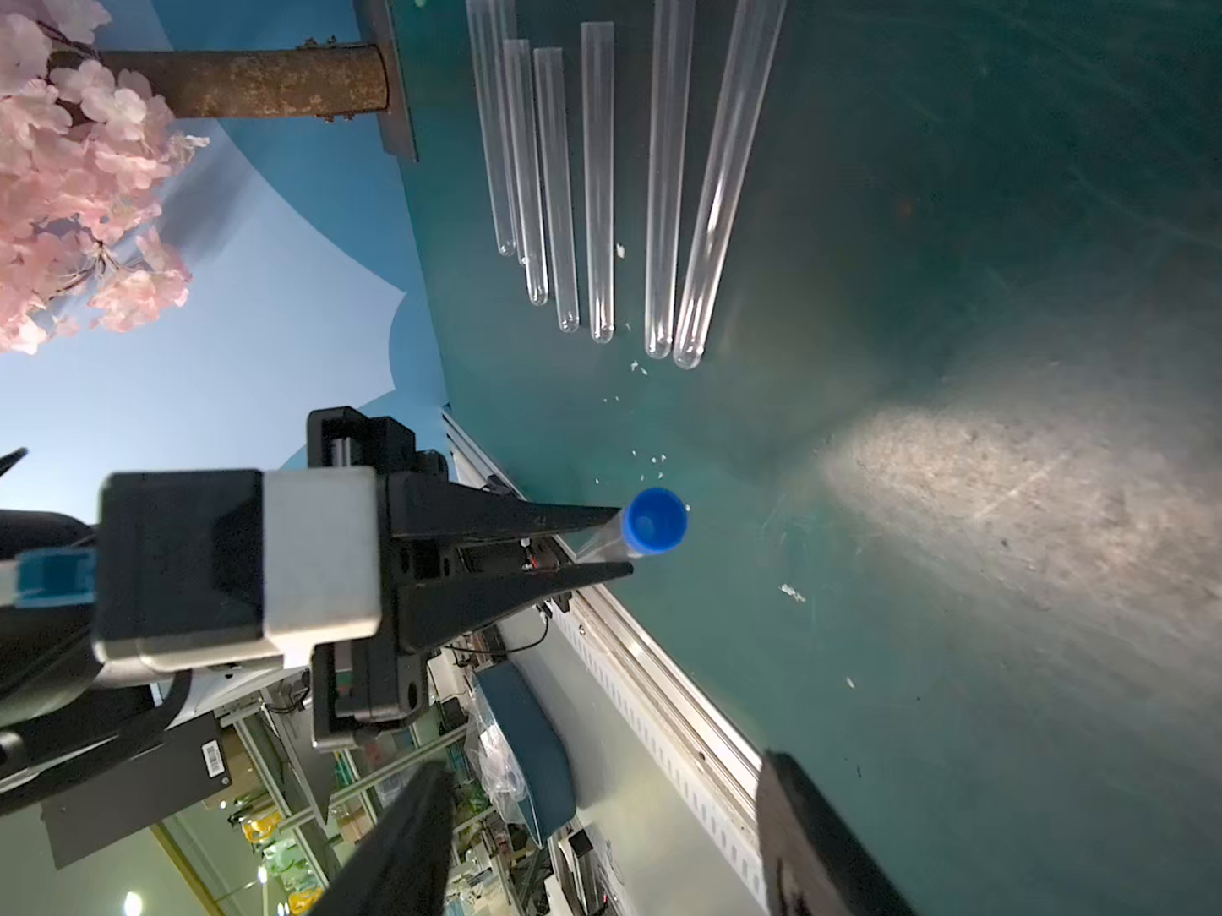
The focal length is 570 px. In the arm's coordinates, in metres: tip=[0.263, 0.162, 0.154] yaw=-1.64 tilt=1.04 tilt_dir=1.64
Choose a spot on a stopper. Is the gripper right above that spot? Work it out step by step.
Stopper: at (653, 525)
Spot straight below the gripper: (1062, 509)
Error right in the image ≈ -0.068 m
Error up in the image ≈ -0.017 m
Image right, in the arm's axes = (cos(yaw), sin(yaw)) = (cos(-1.64), sin(-1.64)) = (-0.069, -0.998)
Image up, in the arm's axes = (-sin(yaw), cos(yaw)) = (0.998, -0.069)
Move = error right * image right + error up * image up = -0.068 * (-0.069, -0.998) + (-0.017) * (0.998, -0.069) = (-0.012, 0.069) m
Target = tip + move = (0.263, 0.162) + (-0.012, 0.069) = (0.251, 0.231) m
Distance to move = sqrt((-0.012)^2 + 0.069^2) = 0.070 m
Lined up (within 0.02 m)? 0.070 >= 0.02, so no
